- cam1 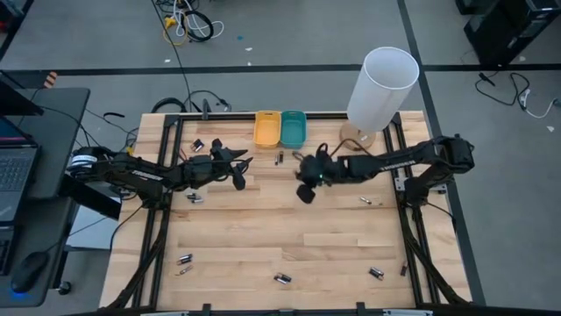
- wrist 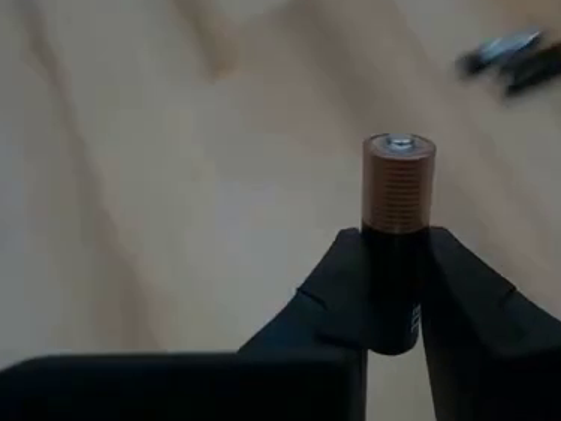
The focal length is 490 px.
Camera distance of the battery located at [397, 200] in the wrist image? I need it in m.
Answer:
roughly 0.092 meters
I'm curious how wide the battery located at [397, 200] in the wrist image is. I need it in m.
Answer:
roughly 0.013 meters
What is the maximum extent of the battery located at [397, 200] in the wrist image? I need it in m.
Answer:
roughly 0.043 meters
